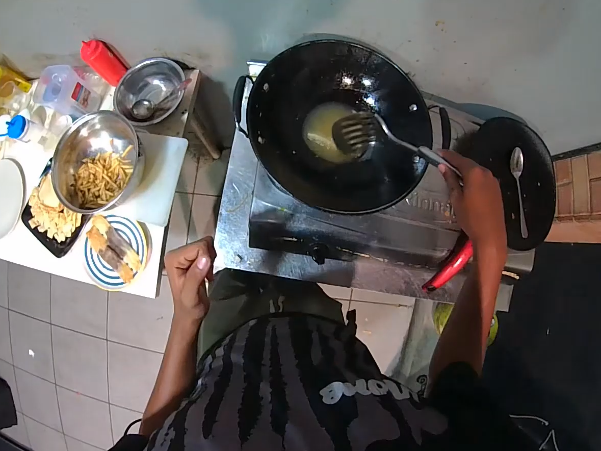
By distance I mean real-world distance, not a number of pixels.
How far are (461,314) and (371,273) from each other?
35.0 centimetres

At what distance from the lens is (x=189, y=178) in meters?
1.437

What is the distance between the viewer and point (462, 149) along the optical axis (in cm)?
61.7

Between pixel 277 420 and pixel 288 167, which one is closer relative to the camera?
pixel 277 420

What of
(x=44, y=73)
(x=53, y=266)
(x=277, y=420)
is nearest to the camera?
(x=277, y=420)

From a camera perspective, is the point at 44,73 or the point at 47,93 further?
the point at 47,93

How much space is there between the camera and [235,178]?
694 mm

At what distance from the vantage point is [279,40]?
1.919ft

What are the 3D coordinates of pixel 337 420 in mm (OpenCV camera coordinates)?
(34, 159, 223)

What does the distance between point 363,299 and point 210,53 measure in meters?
1.285

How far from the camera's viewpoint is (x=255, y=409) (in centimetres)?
25.2

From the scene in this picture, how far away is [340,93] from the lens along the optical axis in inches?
21.77

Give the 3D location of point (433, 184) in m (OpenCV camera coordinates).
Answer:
(0.276, -0.089, 0.607)

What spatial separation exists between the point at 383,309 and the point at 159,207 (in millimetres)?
1228

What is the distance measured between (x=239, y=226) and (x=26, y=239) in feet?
2.064

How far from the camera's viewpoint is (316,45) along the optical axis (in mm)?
497

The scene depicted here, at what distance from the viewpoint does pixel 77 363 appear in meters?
1.327

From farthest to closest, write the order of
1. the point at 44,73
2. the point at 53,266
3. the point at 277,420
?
the point at 53,266, the point at 44,73, the point at 277,420

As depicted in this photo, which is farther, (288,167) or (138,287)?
(138,287)

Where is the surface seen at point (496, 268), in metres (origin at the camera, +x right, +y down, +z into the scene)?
(0.249, 0.048, 0.337)

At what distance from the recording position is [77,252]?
0.650 metres

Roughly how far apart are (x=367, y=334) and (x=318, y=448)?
1351mm

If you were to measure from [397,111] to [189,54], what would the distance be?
506mm
